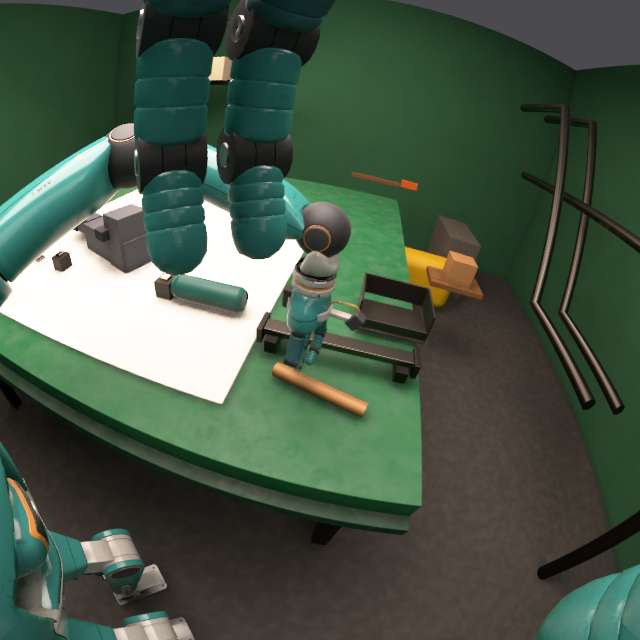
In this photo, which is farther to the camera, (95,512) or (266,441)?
(95,512)

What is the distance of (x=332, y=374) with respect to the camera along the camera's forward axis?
612mm

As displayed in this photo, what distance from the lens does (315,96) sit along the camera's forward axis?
2374 millimetres

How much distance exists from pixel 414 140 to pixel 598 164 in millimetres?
1616

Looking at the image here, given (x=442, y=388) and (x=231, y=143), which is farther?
(x=442, y=388)

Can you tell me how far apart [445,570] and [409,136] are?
3.04 m

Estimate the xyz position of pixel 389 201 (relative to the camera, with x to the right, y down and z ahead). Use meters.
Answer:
(0.406, -0.692, 1.743)

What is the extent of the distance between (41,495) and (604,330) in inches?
120.53

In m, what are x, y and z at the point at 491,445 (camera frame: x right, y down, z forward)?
(0.867, 0.634, 1.364)

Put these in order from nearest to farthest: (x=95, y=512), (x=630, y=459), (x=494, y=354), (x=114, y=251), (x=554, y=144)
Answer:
(x=114, y=251) < (x=95, y=512) < (x=630, y=459) < (x=494, y=354) < (x=554, y=144)

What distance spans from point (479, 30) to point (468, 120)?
0.91 metres

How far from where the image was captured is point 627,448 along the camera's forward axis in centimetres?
102.9

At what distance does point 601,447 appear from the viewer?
4.043ft

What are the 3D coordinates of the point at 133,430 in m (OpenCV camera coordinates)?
(-0.309, 0.183, 0.444)

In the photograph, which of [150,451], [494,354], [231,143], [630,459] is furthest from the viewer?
[494,354]

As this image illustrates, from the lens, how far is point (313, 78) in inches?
89.48

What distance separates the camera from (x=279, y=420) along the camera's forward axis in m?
0.51

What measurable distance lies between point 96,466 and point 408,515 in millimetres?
1208

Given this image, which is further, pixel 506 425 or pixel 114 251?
pixel 506 425

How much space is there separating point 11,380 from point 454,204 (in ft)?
10.67

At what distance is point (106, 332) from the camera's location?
0.58m

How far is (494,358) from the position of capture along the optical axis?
6.327 ft

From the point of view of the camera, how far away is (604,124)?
1.40 m
